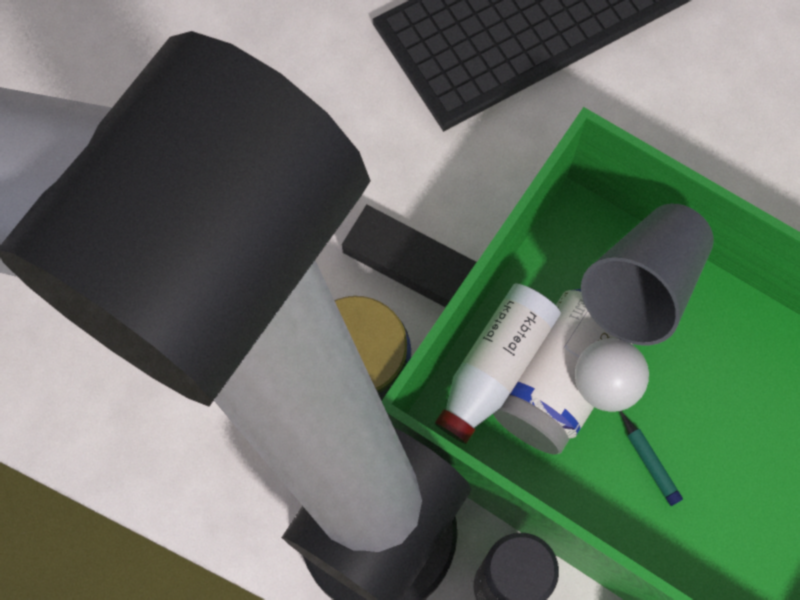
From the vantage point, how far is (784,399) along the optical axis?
40.64 inches

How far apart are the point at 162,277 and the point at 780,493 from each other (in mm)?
736

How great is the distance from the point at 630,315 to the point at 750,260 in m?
0.14

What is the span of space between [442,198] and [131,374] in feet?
1.03

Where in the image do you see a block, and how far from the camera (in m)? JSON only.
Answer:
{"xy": [407, 256], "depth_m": 1.050}

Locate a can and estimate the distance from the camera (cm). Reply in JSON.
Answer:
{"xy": [517, 570], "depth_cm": 85.7}

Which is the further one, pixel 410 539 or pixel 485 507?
pixel 485 507

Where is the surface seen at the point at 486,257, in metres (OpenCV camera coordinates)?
(0.067, -0.033, 0.947)

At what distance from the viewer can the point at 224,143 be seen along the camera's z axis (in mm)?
420

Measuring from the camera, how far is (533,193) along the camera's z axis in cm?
96.4

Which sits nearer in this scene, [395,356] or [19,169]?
[19,169]

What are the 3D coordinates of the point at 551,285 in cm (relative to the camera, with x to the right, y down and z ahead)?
(13.2, -1.3, 106.4)

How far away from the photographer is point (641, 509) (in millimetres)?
1002

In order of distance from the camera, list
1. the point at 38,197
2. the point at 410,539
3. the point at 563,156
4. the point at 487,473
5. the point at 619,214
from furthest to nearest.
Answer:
1. the point at 619,214
2. the point at 563,156
3. the point at 487,473
4. the point at 410,539
5. the point at 38,197

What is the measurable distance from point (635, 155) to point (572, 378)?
0.19 metres

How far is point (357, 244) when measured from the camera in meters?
1.05

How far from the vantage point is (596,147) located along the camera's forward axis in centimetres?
101.8

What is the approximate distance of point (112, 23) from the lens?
114.7cm

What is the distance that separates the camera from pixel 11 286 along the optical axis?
3.491ft
